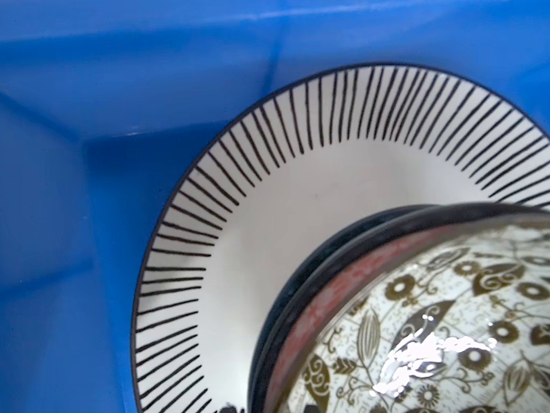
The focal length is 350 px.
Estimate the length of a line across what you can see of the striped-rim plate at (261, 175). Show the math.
Real span ≈ 17.4 cm
Edges: (132, 353), (512, 105)
Span in the image = √((512 − 132)² + (353 − 105)²) = 454 px
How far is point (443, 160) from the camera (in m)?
0.164
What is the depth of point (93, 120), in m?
0.158
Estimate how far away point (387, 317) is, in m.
0.129
